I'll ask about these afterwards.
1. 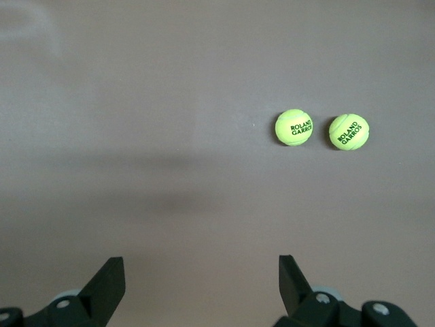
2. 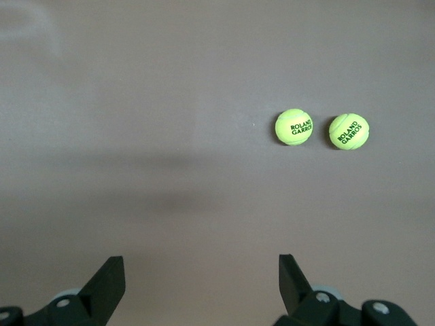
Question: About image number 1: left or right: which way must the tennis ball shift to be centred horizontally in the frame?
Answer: Left.

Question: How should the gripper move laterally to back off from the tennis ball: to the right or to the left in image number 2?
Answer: Left.

